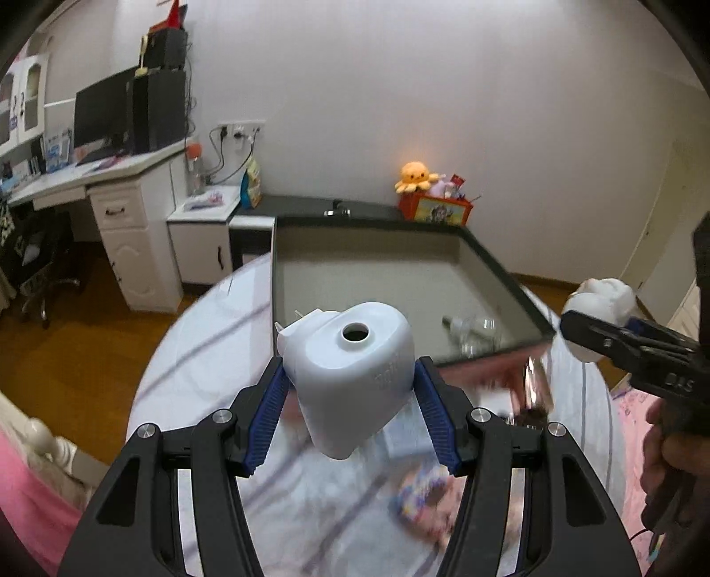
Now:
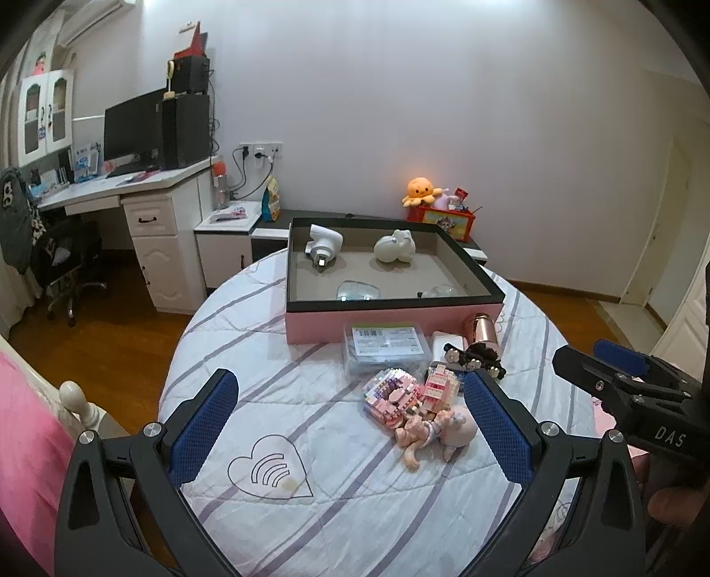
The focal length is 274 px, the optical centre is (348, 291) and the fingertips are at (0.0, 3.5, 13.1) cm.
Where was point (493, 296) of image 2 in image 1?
[543, 336]
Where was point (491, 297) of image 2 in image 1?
[541, 337]
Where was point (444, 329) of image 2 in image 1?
[487, 379]
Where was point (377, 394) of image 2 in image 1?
[419, 501]
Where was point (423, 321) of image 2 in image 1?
[465, 376]
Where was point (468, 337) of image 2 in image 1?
[517, 391]
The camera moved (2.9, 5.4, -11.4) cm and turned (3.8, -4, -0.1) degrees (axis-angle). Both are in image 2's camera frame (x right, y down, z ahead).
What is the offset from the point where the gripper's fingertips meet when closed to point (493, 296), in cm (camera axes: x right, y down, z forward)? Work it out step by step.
Match in image 1: (543, 336)
Lens distortion: too large to triangulate
Depth by eye: about 32.1 cm
Right of the camera: about 18.9 cm
Down from the camera: about 0.6 cm
Offset = (right, down, depth) - fingertips = (18.9, 0.6, 32.1) - (0.0, 3.5, 13.1) = (18.9, -2.9, 19.0) cm
Would the fingertips close on that exact spot? no
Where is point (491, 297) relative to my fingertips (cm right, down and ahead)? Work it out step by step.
Match in image 1: (541, 337)
Lens distortion: too large to triangulate
Depth by eye: about 32.0 cm
Right of the camera: about 18.5 cm
Down from the camera: about 0.7 cm
Offset = (right, down, depth) - fingertips = (18.5, 0.7, 32.0) - (0.0, 3.5, 13.1) = (18.5, -2.8, 18.9) cm
Would the fingertips close on that exact spot? no
